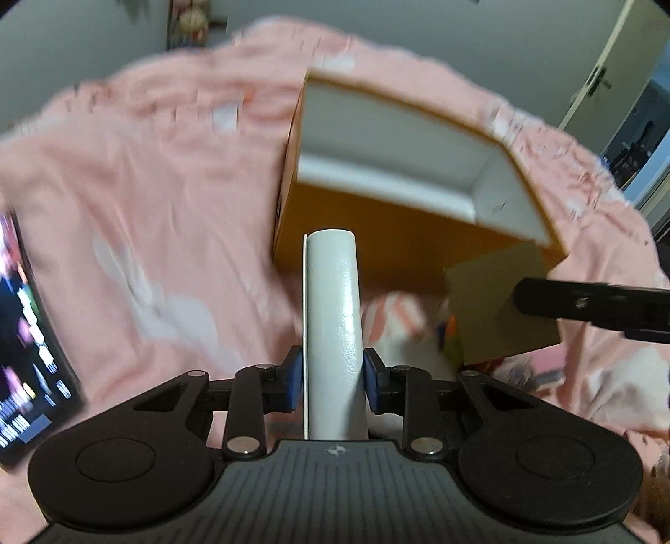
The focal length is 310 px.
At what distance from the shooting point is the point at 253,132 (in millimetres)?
376

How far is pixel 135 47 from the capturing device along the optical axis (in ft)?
3.546

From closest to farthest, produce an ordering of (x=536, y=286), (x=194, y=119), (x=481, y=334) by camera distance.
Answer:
(x=536, y=286)
(x=481, y=334)
(x=194, y=119)

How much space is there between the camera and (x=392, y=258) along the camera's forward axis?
23.9 centimetres

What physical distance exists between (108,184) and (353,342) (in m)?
0.219

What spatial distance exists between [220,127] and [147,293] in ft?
0.898

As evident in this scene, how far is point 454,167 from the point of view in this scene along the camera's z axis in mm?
415

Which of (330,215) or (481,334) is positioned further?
(330,215)

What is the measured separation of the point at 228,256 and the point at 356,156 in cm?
25.1

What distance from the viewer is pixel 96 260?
0.151 meters

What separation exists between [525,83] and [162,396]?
2.422m

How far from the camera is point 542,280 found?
0.458ft

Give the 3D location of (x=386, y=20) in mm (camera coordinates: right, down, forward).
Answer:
(315, -1618, 1431)

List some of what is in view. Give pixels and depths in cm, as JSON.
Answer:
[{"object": "open orange box", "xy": [377, 234], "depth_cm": 21.8}, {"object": "pink bedspread", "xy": [147, 188], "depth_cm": 21.0}, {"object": "gold box", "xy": [494, 310], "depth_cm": 16.1}, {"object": "slim white box", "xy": [331, 318], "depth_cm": 14.0}]

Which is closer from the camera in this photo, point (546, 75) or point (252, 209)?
point (252, 209)

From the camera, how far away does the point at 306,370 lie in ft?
0.437

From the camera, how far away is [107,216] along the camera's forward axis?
0.183m

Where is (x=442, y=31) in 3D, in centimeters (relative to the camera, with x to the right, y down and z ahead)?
(67.6, -157.7, 142.8)
